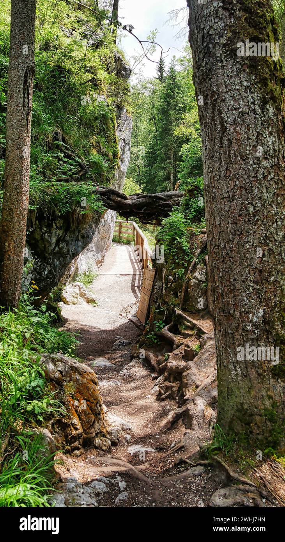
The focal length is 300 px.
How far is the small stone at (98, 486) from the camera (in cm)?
227.3
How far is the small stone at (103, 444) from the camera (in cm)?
309.2
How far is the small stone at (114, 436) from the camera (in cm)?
332.8
